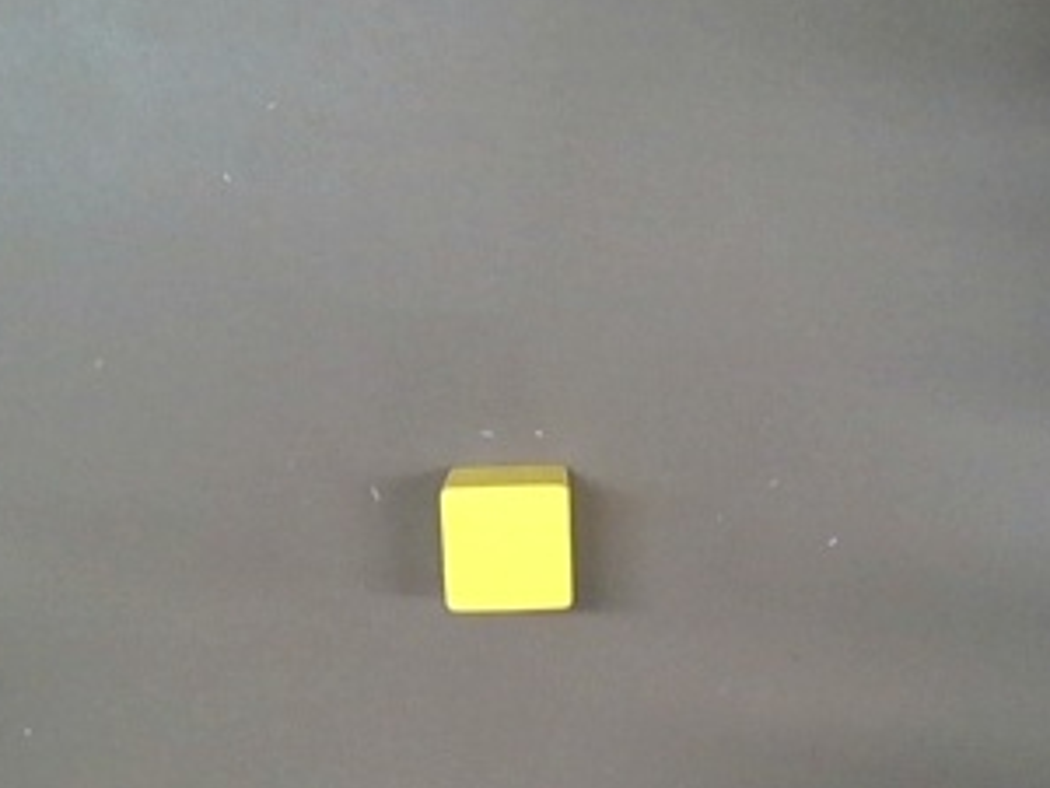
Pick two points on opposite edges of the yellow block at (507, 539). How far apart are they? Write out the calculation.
Physical span ≈ 5.2 cm
Edge pixels: (439, 539), (575, 539)
Apparent span = 575 − 439 = 136 px
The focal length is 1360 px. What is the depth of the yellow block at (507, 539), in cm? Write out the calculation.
Depth = focal length × physical span / apparent span = 1360 × 5.2 / 136 = 52.0 cm
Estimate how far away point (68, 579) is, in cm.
58.9
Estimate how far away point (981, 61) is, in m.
0.527
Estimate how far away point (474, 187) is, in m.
0.547
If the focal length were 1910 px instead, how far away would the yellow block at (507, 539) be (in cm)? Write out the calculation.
Depth = focal length × physical span / apparent span = 1910 × 5.2 / 136 = 73.0 cm
